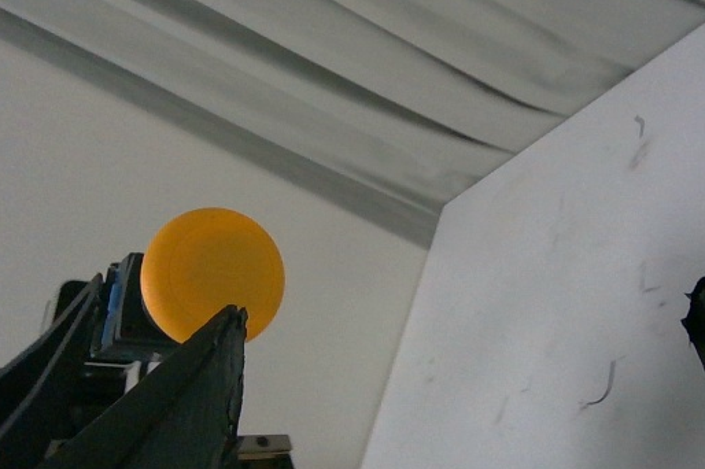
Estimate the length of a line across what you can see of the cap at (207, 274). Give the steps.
Actual span ≈ 3.7 cm
Opposite edges: (140, 277), (283, 271)
Apparent span = √((283 - 140)² + (277 - 271)²) = 143 px
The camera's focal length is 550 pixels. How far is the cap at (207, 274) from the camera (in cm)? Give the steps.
Distance = focal length × actual span / apparent span = 550 × 3.7 / 143 = 14.2 cm
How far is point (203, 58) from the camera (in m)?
0.742
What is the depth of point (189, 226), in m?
0.145
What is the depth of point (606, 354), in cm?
45.3
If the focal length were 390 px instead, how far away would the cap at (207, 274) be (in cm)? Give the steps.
Distance = focal length × actual span / apparent span = 390 × 3.7 / 143 = 10.1 cm
